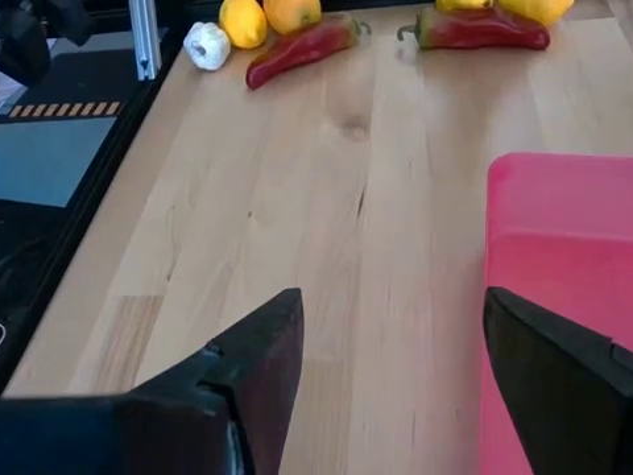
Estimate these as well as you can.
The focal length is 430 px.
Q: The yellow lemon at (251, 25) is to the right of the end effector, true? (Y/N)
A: N
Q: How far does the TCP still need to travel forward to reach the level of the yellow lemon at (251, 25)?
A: 405 mm
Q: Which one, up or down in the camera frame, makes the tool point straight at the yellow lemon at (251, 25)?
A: up
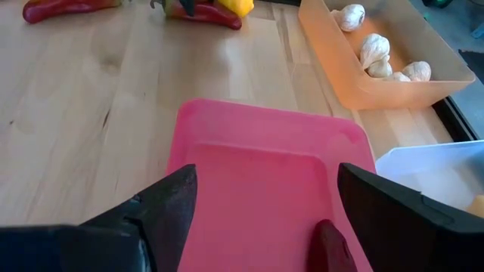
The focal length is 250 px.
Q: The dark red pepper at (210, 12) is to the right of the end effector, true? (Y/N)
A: N
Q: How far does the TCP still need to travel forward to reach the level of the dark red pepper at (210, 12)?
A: 330 mm
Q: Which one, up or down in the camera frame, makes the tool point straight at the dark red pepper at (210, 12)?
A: up
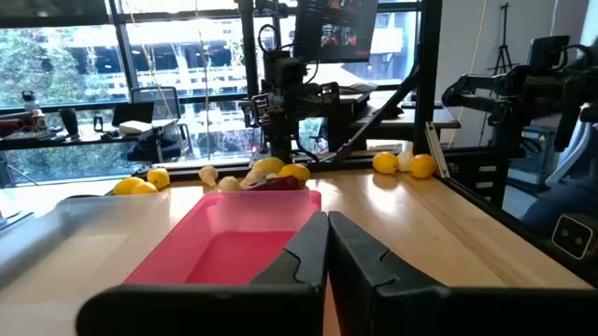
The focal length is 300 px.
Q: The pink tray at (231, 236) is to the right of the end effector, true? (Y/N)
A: N
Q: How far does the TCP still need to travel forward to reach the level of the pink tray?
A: 319 mm
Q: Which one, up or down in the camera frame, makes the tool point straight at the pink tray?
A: down
